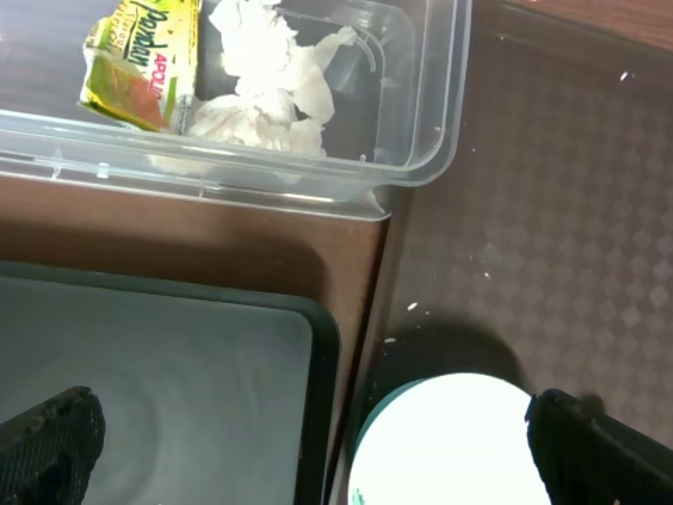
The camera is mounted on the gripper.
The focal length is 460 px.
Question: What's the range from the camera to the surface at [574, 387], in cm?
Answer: 29.8

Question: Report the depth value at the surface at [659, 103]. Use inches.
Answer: 12.9

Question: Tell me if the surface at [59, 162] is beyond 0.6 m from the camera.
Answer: No

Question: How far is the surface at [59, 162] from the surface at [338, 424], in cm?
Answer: 22.6

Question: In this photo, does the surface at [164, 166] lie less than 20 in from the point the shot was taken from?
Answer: Yes

